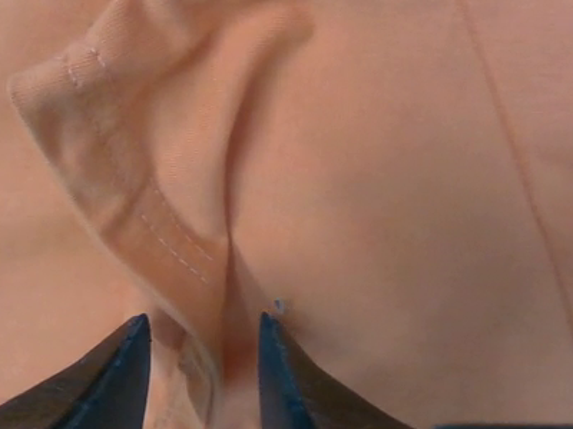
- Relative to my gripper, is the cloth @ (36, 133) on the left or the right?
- left
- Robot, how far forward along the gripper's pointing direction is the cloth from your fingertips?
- around 15 mm
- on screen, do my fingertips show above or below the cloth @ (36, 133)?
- below
